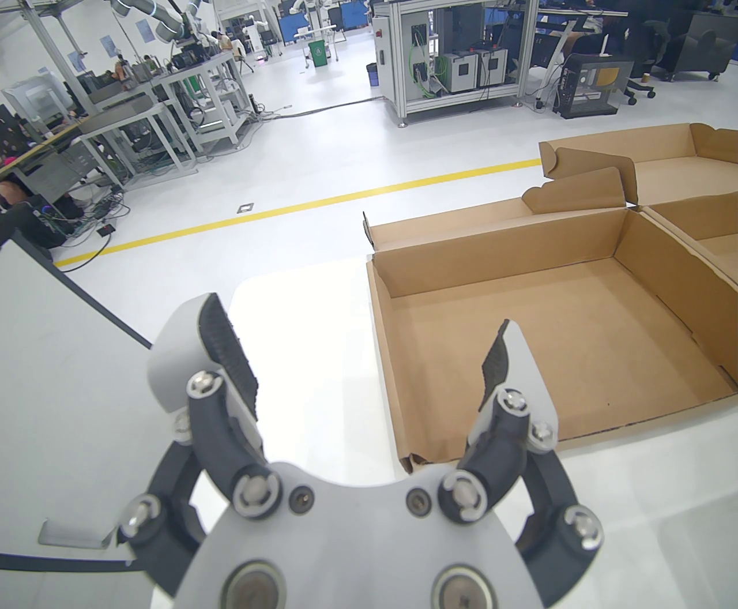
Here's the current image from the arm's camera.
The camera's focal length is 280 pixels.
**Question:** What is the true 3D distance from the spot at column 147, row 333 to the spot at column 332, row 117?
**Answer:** 2.79 m

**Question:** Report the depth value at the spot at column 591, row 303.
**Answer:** 0.30 m

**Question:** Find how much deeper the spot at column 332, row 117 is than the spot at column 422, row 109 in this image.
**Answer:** 0.52 m

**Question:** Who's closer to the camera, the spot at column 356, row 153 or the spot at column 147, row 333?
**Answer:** the spot at column 147, row 333

